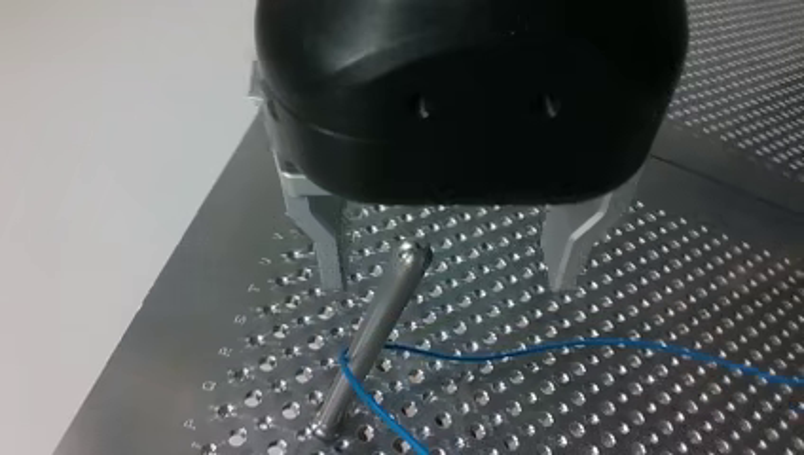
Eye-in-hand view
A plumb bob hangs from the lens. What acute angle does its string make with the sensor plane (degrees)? 49 deg
